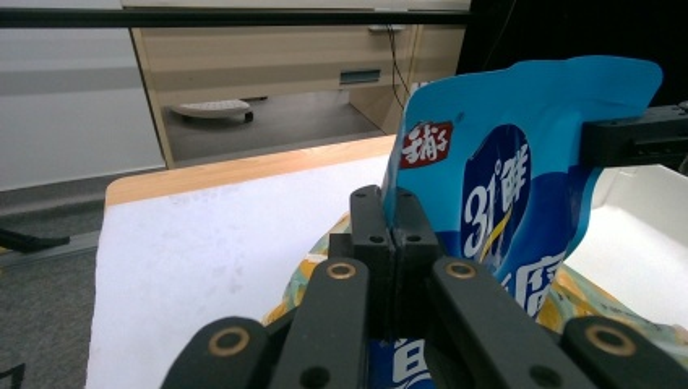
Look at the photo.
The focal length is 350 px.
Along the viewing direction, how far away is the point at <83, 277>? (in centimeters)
106.0 cm
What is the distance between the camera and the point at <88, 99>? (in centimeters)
119.8 cm
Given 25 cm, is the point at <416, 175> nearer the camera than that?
Yes
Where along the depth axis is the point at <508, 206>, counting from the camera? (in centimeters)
16.1 cm
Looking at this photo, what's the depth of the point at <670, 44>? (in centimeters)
110.3 cm
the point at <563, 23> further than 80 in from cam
No
